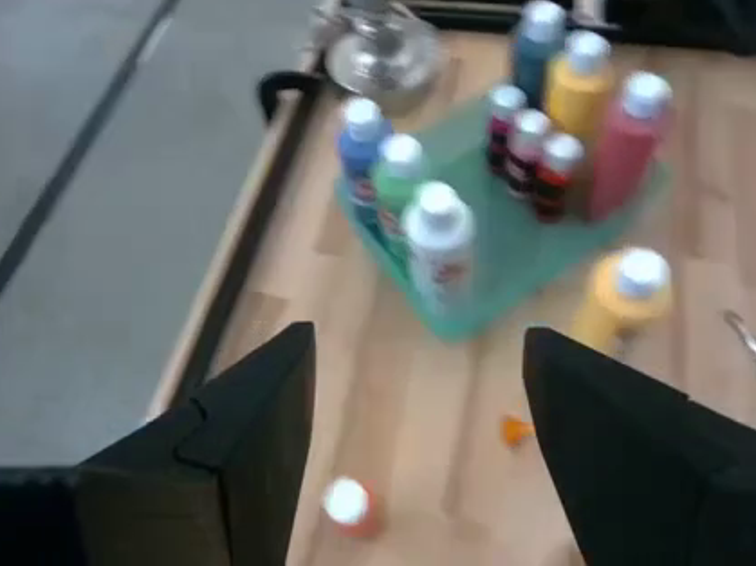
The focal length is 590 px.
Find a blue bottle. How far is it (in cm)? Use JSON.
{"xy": [536, 45], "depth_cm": 50.3}
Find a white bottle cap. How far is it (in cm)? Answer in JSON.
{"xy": [345, 496], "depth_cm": 37.8}
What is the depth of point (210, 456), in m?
0.060
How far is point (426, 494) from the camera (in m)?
0.466
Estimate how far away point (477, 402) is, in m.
0.497
